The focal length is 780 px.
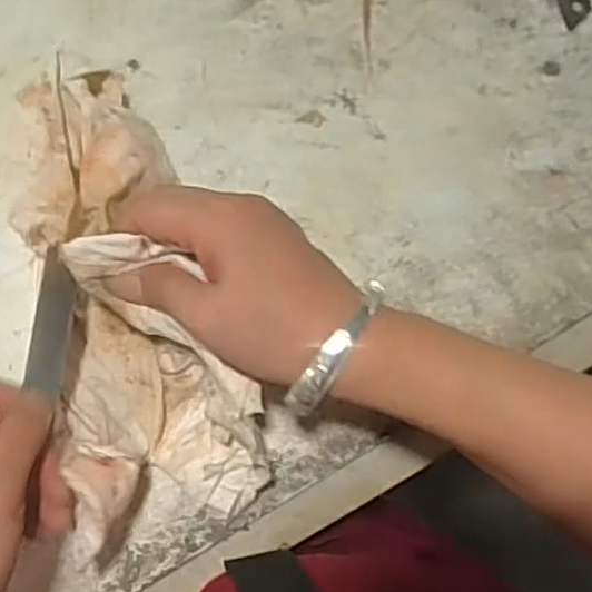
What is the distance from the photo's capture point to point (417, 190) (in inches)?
17.46

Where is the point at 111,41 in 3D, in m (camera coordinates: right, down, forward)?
(-0.103, -0.138, 0.441)

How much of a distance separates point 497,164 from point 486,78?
4.7 cm

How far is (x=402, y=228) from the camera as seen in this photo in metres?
0.438

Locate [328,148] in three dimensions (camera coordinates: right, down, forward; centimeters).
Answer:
(1.5, -7.8, 44.3)

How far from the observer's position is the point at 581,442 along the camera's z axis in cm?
29.6

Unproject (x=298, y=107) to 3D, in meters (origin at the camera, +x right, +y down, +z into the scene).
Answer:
(-0.001, -0.100, 0.443)

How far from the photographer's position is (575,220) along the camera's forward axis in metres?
0.449

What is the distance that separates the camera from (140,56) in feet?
1.447

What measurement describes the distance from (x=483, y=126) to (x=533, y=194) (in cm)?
4.6

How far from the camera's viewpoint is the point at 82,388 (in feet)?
1.256

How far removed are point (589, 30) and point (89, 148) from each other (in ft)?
0.930

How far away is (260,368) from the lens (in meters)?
0.318

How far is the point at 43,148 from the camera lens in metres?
0.383

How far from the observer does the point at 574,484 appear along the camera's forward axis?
295 millimetres

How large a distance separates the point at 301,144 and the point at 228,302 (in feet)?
0.499

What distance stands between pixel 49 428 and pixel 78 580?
0.099 m

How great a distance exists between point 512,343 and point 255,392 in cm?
15.8
